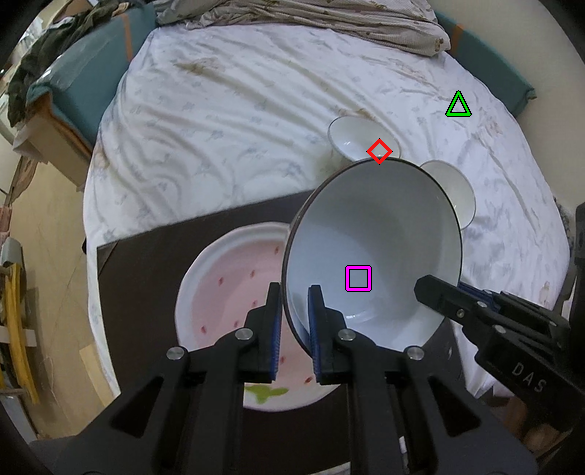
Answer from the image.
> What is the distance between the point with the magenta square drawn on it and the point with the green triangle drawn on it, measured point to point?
70.5 cm
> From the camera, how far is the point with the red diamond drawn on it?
34.0 cm
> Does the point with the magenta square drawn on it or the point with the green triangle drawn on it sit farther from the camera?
The point with the green triangle drawn on it
